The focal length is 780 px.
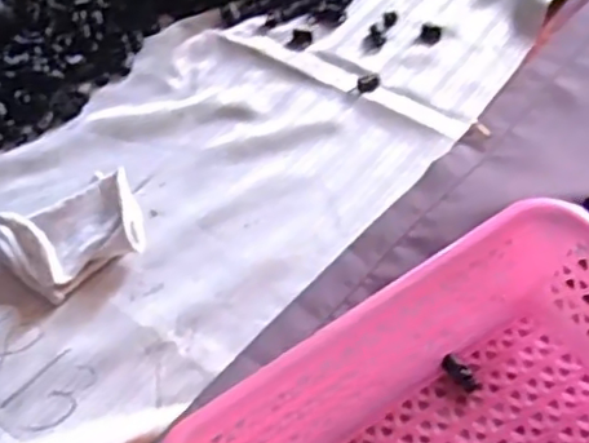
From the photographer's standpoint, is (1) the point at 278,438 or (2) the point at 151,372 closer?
(1) the point at 278,438

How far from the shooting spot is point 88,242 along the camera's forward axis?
56.7 centimetres

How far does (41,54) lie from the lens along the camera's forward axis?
2.274 feet

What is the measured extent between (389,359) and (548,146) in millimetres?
246

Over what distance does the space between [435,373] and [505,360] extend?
49 millimetres

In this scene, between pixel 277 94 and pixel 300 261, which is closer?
pixel 300 261

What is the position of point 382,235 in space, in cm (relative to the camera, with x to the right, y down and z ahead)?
(6.4, 1.0, 56.9)

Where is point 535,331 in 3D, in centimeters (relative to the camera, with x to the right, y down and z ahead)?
(16.1, 7.4, 52.1)

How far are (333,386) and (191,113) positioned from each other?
303mm

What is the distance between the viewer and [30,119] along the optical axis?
0.67 meters

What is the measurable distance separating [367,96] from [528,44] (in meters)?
0.16

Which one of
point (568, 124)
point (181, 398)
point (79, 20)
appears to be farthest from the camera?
point (79, 20)

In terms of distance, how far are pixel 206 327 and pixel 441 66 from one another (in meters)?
0.32

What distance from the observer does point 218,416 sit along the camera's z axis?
425 millimetres

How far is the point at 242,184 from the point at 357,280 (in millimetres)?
132

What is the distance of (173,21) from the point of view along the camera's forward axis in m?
0.74

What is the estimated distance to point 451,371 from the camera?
1.639ft

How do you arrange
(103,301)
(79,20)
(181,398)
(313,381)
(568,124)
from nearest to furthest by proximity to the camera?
(313,381) < (181,398) < (103,301) < (568,124) < (79,20)

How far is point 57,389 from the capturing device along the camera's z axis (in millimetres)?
516

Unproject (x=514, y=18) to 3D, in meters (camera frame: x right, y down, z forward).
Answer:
(0.200, -0.184, 0.721)

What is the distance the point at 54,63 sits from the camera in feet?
2.27

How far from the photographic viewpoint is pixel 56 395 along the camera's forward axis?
513mm

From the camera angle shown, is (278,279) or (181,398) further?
(278,279)
